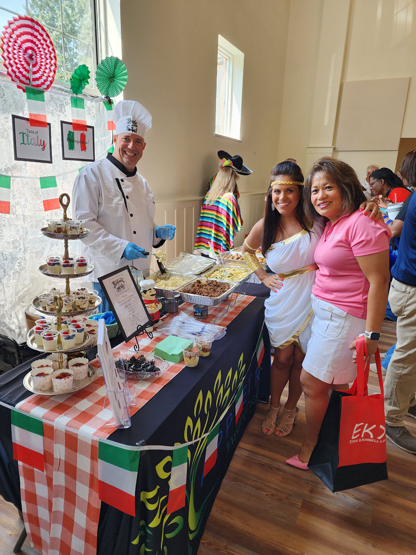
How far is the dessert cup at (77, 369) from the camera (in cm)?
113.9
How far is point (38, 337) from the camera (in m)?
1.137
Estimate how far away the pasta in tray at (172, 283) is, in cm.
189.2
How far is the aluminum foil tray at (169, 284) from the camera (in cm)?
191.7
